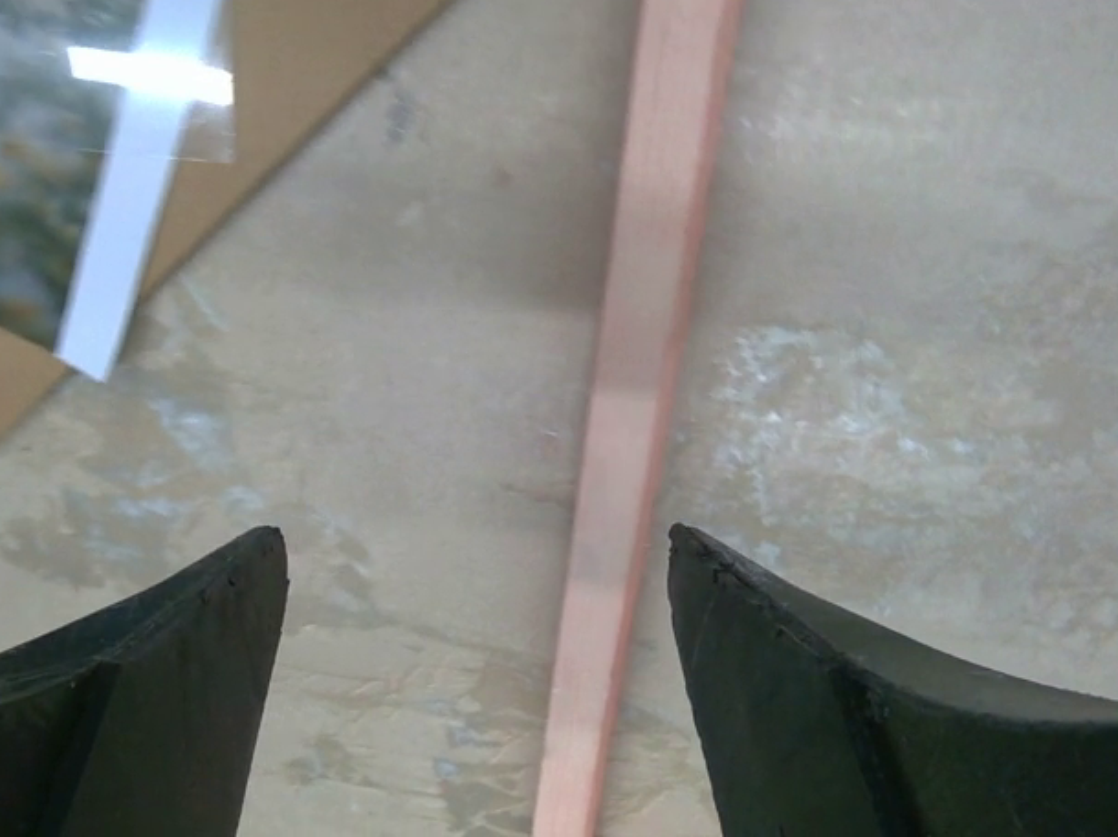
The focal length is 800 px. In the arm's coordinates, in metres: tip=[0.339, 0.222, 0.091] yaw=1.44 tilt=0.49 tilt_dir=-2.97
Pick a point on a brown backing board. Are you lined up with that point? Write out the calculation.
Brown backing board: pixel (327, 13)
Going straight down, the gripper lands at: (520, 414)
Gap right in the image ≈ -0.044 m
Gap up in the image ≈ 0.098 m
Image right, in the arm's axes = (cos(yaw), sin(yaw)) = (cos(1.44), sin(1.44)) = (0.130, 0.991)
Image up, in the arm's axes = (-sin(yaw), cos(yaw)) = (-0.991, 0.130)
Move = gap right * image right + gap up * image up = -0.044 * (0.130, 0.991) + 0.098 * (-0.991, 0.130) = (-0.103, -0.031) m
Goal = tip + move = (0.339, 0.222) + (-0.103, -0.031) = (0.236, 0.191) m
Distance to move = sqrt((-0.103)^2 + (-0.031)^2) = 0.108 m
Lined up (within 0.02 m)? 0.108 >= 0.02, so no
